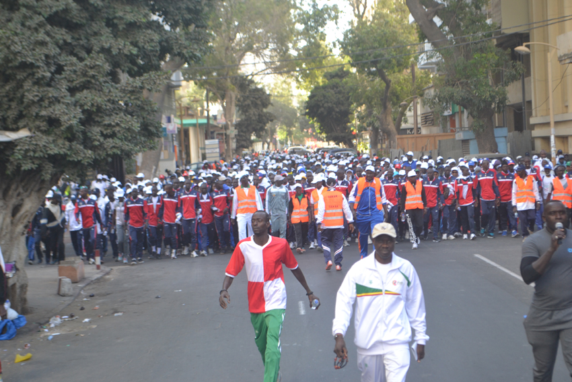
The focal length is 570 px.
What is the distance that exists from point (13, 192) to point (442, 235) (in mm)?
10460

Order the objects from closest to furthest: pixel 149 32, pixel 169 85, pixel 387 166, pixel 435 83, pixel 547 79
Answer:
pixel 149 32, pixel 387 166, pixel 547 79, pixel 435 83, pixel 169 85

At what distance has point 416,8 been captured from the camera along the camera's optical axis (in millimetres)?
25641

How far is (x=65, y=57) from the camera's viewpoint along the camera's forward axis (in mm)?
8977

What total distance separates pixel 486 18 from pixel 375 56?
717 cm

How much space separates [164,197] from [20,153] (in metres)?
6.57

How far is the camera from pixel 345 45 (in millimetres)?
32094

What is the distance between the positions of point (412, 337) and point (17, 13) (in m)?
7.31

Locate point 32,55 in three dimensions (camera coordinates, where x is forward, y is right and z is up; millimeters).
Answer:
(8312, -3721, 1986)

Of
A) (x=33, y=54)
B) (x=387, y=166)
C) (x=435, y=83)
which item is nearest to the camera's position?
(x=33, y=54)

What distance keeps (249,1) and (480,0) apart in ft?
60.6

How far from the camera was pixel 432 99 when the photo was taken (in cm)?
2538

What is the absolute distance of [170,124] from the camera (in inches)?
1292

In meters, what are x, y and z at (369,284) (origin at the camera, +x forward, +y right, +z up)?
(4.15, 0.61, -0.69)

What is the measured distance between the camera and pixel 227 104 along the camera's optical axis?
48375 millimetres

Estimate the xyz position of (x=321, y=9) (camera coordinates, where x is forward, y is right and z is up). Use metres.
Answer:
(34.78, 2.17, 11.12)

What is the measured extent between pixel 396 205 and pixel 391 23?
74.7 feet

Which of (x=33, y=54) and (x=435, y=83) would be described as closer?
(x=33, y=54)

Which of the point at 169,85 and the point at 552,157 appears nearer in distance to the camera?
the point at 552,157

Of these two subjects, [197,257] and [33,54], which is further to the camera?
[197,257]

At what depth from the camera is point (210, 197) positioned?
1500 cm

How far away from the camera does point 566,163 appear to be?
18.5 metres

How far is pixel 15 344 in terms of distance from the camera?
25.2 ft
